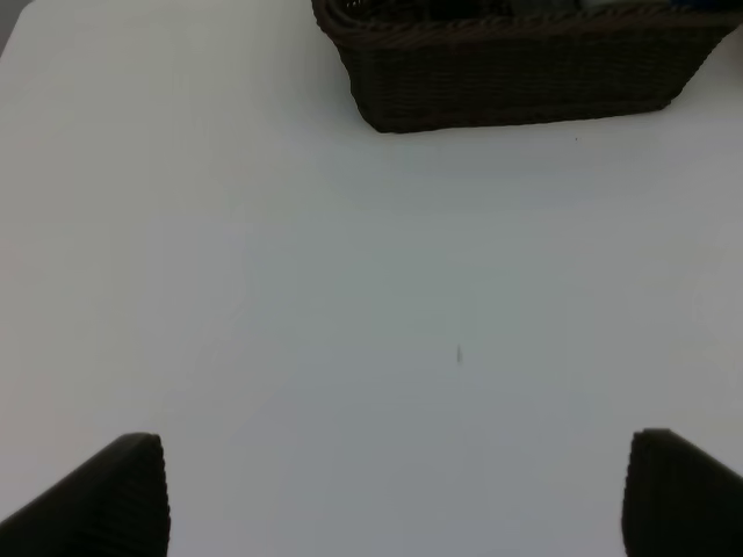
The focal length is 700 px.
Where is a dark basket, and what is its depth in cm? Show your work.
Pixel: (426, 70)
Edge pixels: (345, 66), (699, 66)
Apparent size = 699 - 345 = 354 px
Real size ≈ 24.1 cm
Distance = focal length · real size / apparent size = 700 · 24.1 / 354 = 47.7 cm
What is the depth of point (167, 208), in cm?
48.3
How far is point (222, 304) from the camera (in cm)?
44.0
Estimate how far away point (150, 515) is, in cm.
11.5
